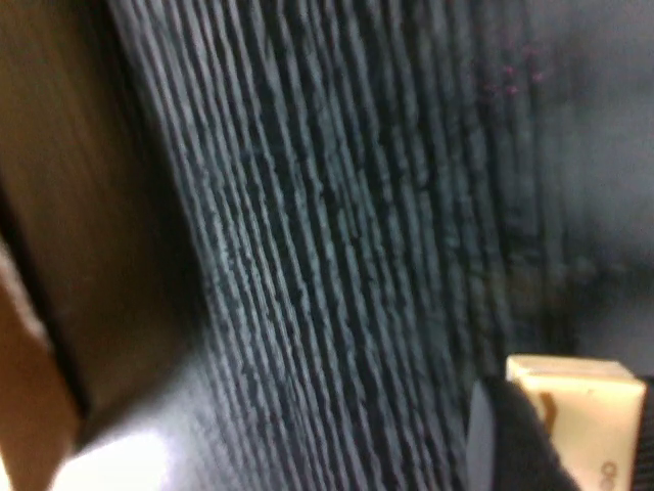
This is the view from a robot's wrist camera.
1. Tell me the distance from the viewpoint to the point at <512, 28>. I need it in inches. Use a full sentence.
The point at <512, 28> has a depth from the camera of 4.5 inches.
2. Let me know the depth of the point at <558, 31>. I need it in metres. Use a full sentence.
The point at <558, 31> has a depth from the camera of 0.115 metres.
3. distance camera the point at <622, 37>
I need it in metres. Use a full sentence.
The point at <622, 37> sits 0.115 metres from the camera.
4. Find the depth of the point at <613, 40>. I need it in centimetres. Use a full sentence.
Seen from the camera, the point at <613, 40> lies at a depth of 11.5 centimetres.
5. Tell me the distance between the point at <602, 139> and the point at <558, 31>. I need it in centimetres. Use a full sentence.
The point at <602, 139> and the point at <558, 31> sit about 2.2 centimetres from each other.
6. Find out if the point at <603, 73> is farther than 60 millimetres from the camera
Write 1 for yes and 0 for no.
1
